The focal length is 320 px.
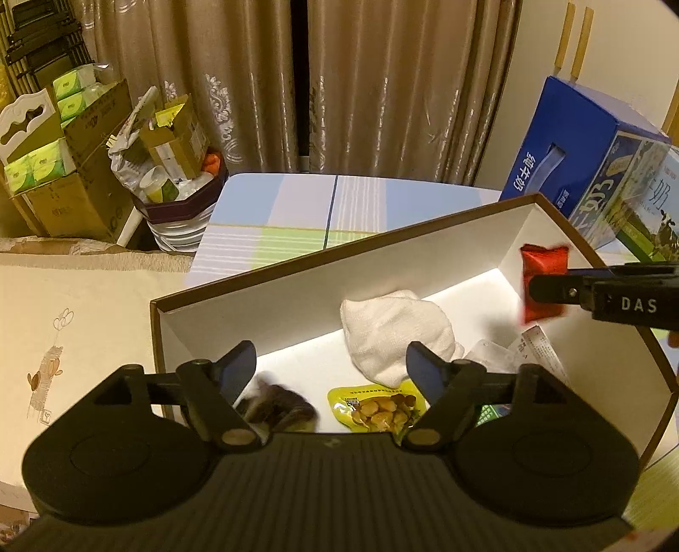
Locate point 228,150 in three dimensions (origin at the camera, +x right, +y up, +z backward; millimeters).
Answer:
(-359, 412, -968)

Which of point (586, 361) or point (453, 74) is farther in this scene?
point (453, 74)

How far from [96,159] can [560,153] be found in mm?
1029

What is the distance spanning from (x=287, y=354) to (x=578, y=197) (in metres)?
0.309

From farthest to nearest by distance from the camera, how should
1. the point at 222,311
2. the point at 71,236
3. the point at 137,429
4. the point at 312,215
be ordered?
the point at 71,236
the point at 312,215
the point at 222,311
the point at 137,429

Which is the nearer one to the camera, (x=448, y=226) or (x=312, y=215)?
(x=448, y=226)

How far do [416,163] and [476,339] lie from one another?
0.863 metres

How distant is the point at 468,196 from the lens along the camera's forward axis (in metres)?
0.423

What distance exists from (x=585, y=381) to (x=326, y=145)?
0.927 m

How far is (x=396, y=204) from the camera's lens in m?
0.405

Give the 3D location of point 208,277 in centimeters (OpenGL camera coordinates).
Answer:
(-13.7, -0.3, -32.6)

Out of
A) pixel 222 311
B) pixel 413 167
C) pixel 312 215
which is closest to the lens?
pixel 222 311

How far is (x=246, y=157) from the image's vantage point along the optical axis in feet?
3.306

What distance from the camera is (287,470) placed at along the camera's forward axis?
0.051m

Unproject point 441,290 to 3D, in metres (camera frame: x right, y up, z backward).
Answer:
(0.111, -0.017, -0.320)

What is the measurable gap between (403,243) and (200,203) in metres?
0.727

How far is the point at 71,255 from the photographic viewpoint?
70.7cm

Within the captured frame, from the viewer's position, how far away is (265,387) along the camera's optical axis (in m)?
0.253

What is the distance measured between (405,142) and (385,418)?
0.923 m

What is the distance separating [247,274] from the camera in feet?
0.608

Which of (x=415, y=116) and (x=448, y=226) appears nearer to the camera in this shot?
(x=448, y=226)

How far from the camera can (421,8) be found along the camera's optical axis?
0.623m

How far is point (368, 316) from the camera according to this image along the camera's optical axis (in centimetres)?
23.8
